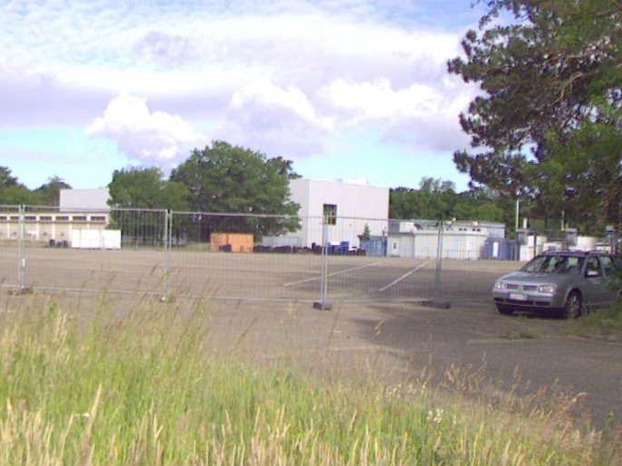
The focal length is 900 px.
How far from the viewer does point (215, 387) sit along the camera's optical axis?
19.7 ft

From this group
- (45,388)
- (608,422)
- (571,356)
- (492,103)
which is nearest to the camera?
(45,388)

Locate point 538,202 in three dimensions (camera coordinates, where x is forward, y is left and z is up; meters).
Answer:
(24.80, -6.01, 0.77)

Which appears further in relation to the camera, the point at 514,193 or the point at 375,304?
the point at 514,193

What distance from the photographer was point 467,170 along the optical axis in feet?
81.0

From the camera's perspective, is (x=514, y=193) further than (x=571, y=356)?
Yes

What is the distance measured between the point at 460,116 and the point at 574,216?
4.70 metres

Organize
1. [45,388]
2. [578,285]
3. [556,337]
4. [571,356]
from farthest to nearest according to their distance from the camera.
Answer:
[578,285] > [556,337] > [571,356] > [45,388]

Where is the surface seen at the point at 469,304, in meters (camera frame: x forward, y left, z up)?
(22.18, -3.78, -1.69)

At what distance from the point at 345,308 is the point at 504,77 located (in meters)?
8.18

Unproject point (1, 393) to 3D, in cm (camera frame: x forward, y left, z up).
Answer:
(499, 178, -89)

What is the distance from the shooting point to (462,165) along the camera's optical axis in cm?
2462

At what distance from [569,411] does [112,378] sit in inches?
202

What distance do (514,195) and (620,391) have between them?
14.9 m

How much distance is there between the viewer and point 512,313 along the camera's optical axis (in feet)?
65.9

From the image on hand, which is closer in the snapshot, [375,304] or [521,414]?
[521,414]

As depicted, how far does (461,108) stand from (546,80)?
11.6 ft

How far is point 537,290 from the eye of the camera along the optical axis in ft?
64.0

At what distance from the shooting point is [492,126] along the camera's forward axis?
2453 cm

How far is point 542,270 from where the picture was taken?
794 inches

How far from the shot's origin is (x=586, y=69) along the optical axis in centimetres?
2408

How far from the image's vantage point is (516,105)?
2366 centimetres

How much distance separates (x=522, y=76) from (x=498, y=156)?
79.5 inches
